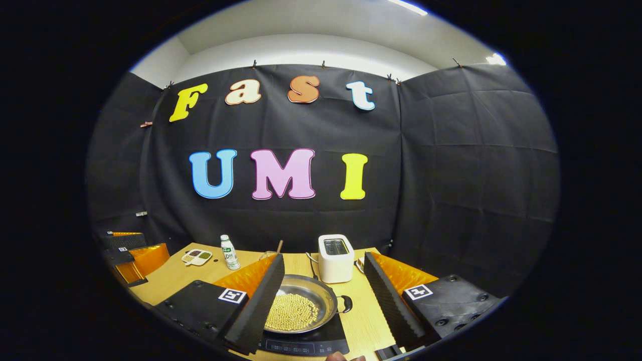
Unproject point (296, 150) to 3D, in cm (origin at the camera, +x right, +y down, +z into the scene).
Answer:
(-16.3, -23.7, 97.1)

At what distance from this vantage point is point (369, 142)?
1051 millimetres

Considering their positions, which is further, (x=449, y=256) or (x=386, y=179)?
(x=386, y=179)

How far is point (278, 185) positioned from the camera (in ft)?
3.147

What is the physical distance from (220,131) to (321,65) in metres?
0.945

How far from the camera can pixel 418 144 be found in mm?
972

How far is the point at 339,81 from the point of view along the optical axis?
3.339 feet

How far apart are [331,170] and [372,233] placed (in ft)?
1.940

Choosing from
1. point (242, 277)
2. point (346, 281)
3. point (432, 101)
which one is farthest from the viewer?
point (432, 101)

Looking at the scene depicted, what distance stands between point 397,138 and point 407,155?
0.554 ft

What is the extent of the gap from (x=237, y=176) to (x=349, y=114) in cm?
88.0

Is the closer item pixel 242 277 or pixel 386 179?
pixel 242 277

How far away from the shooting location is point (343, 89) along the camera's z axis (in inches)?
40.24

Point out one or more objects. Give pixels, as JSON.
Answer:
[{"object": "induction cooktop", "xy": [306, 345]}]

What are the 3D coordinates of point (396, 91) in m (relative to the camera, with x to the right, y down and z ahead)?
(0.656, -0.929, 1.091)

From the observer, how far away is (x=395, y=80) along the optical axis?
3.668ft

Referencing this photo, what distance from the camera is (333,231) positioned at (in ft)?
3.372

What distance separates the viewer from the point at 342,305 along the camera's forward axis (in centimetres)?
40.0
